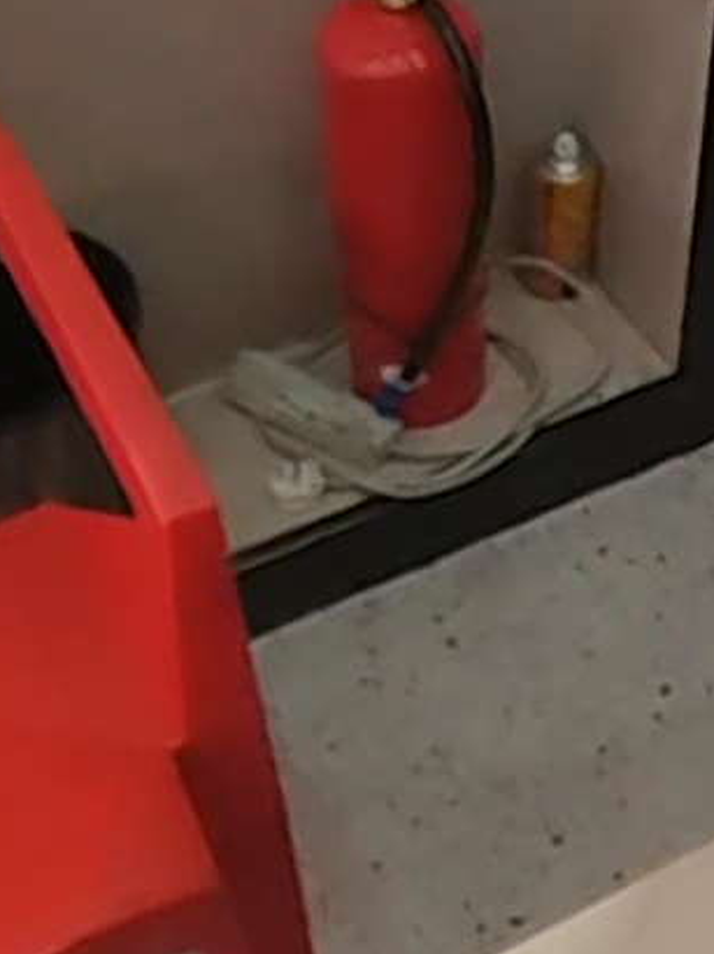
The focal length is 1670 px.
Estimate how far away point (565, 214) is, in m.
1.652
